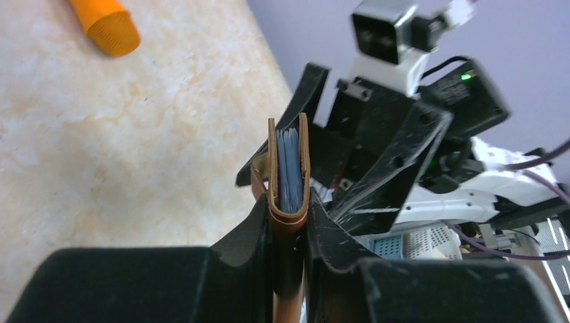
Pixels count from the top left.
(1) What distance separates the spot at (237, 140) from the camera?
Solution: approximately 0.474 meters
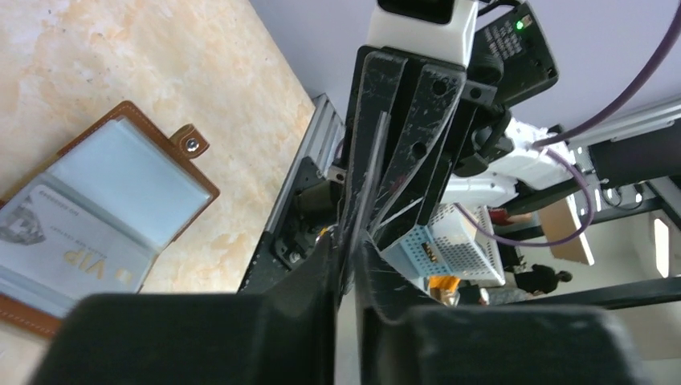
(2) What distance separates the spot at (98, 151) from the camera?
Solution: approximately 0.234 meters
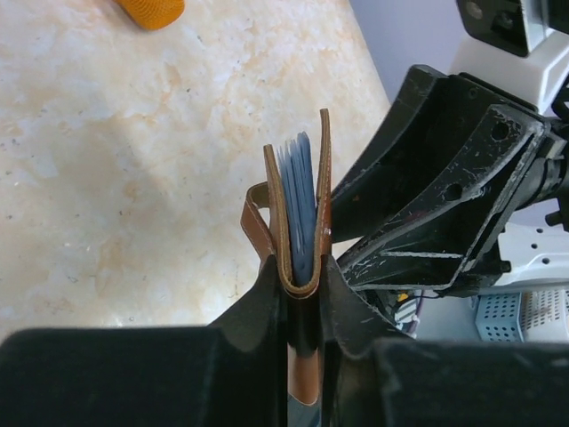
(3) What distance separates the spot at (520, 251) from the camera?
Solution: approximately 0.414 meters
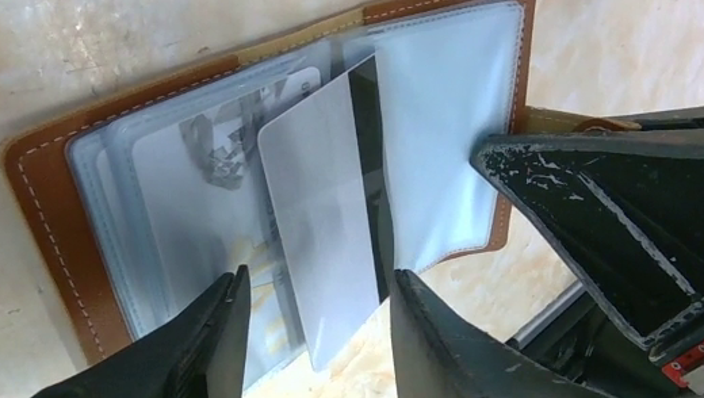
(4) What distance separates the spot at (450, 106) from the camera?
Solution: approximately 0.190 meters
